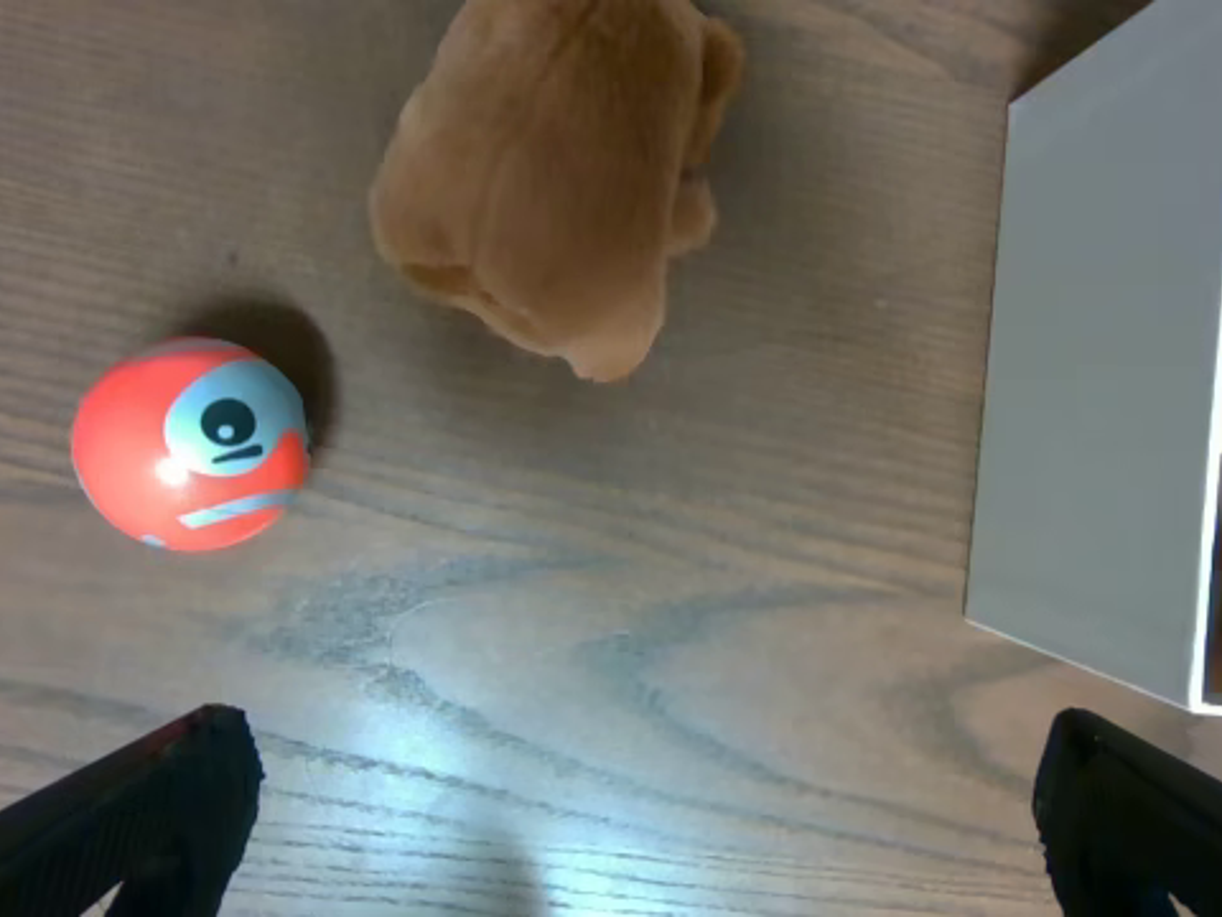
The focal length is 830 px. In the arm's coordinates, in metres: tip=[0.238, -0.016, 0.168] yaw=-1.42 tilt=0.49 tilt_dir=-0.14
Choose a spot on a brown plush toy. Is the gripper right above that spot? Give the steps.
Brown plush toy: pixel (540, 199)
Where the gripper would land: (554, 564)
Gap right in the image ~ -0.008 m
Gap up in the image ~ 0.097 m
Image right, in the arm's axes = (cos(yaw), sin(yaw)) = (cos(-1.42), sin(-1.42)) = (0.150, -0.989)
Image up, in the arm's axes = (-sin(yaw), cos(yaw)) = (0.989, 0.150)
Move = gap right * image right + gap up * image up = -0.008 * (0.150, -0.989) + 0.097 * (0.989, 0.150) = (0.095, 0.022) m
Goal = tip + move = (0.238, -0.016) + (0.095, 0.022) = (0.333, 0.006) m
Distance to move = sqrt(0.095**2 + 0.022**2) = 0.098 m
Lined up (within 0.02 m)? 0.098 >= 0.02, so no
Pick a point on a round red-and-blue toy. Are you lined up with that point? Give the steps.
Round red-and-blue toy: pixel (189, 441)
Where the gripper would land: (554, 564)
Gap right in the image ~ -0.094 m
Gap up in the image ~ 0.038 m
Image right, in the arm's axes = (cos(yaw), sin(yaw)) = (cos(-1.42), sin(-1.42)) = (0.150, -0.989)
Image up, in the arm's axes = (-sin(yaw), cos(yaw)) = (0.989, 0.150)
Move = gap right * image right + gap up * image up = -0.094 * (0.150, -0.989) + 0.038 * (0.989, 0.150) = (0.023, 0.099) m
Goal = tip + move = (0.238, -0.016) + (0.023, 0.099) = (0.261, 0.083) m
Distance to move = sqrt(0.023**2 + 0.099**2) = 0.102 m
Lined up (within 0.02 m)? 0.102 >= 0.02, so no
